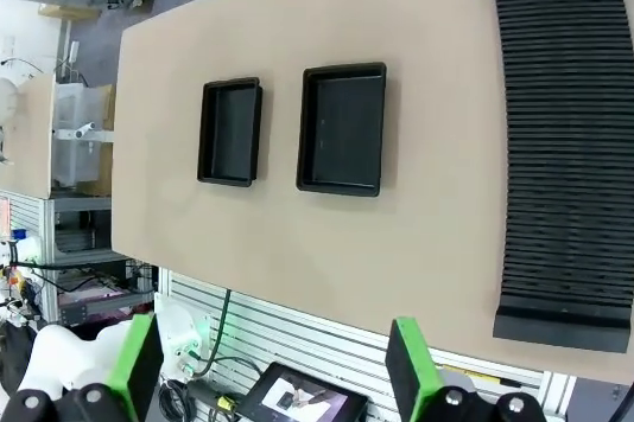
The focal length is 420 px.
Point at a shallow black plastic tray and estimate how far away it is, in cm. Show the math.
Pixel: (343, 96)
Edge pixels: (337, 193), (344, 65)
Span in the image = √((344 − 337)² + (193 − 65)²) = 128 px
True span ≈ 19.0 cm
Distance from the camera = focal length × true span ÷ span in the image = 420 × 19.0 ÷ 128 = 62.3 cm
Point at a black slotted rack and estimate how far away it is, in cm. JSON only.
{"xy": [572, 101], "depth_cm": 40.0}
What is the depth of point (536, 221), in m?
0.438
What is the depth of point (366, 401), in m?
0.761
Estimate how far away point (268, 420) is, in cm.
78.4
